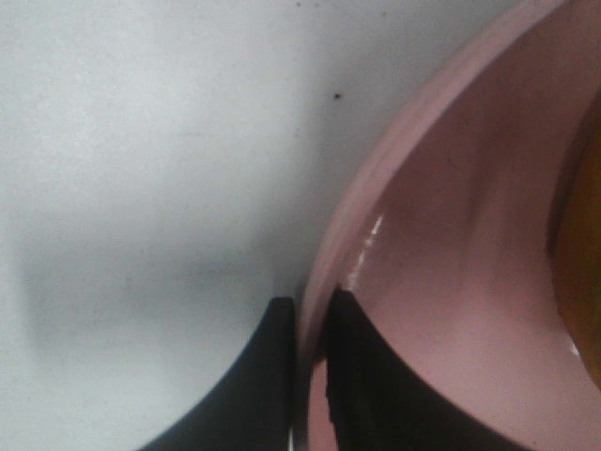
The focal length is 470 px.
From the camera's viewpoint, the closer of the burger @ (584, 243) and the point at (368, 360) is the point at (368, 360).
